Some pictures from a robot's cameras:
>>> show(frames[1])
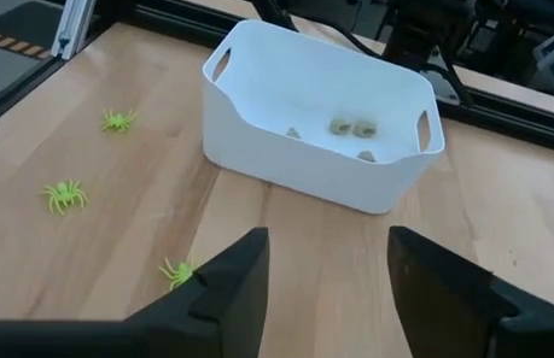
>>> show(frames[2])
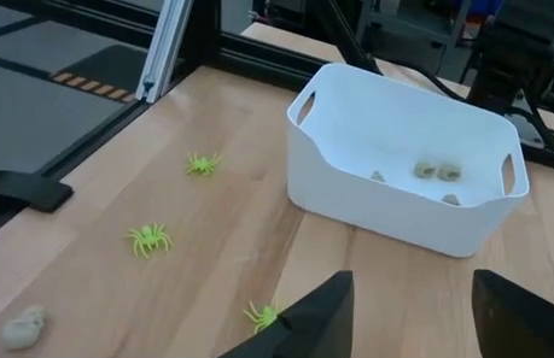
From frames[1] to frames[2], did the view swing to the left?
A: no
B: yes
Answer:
B
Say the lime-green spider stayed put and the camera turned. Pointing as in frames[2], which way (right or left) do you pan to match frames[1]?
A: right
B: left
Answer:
A
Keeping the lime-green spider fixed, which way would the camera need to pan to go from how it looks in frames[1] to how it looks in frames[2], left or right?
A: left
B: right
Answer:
A
